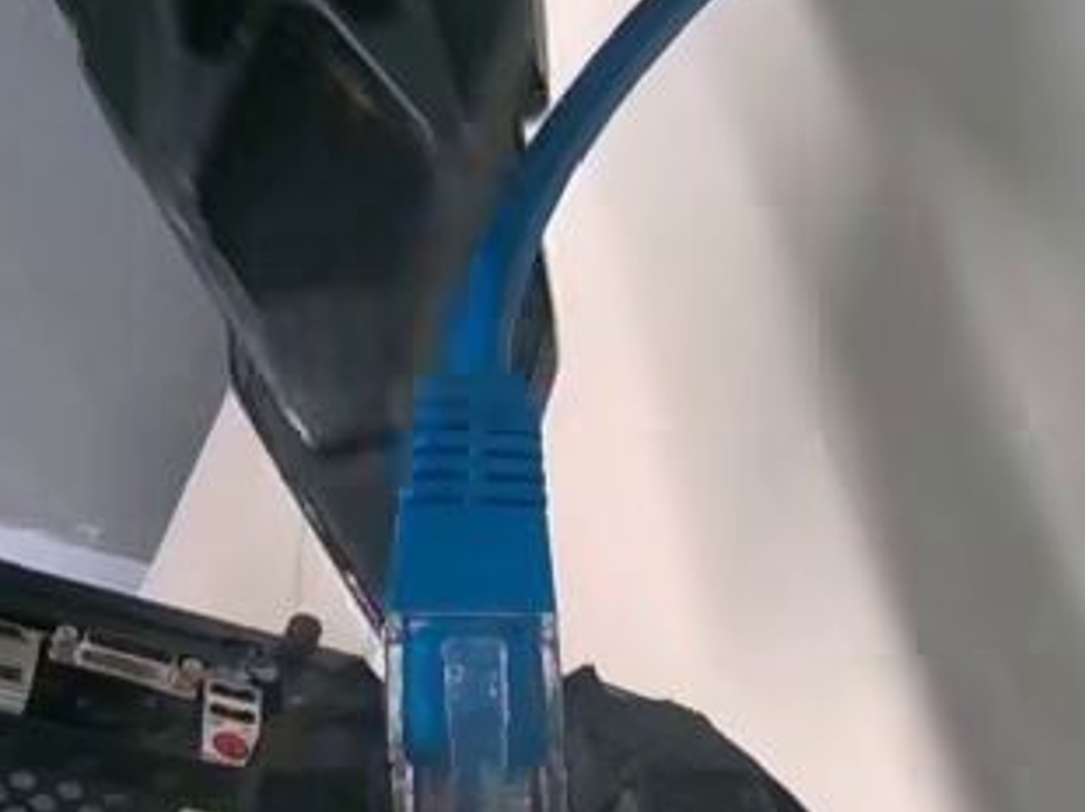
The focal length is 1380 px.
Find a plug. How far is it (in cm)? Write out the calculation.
Location: (477, 729)
Opposite edges: (389, 665), (556, 655)
Apparent span = √((556 - 389)² + (665 - 655)²) = 167 px
Physical span ≈ 1.1 cm
Distance from the camera = focal length × physical span / apparent span = 1380 × 1.1 / 167 = 9.1 cm
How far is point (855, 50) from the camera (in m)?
0.217
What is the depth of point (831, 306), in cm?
20.6
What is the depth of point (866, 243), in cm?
20.2
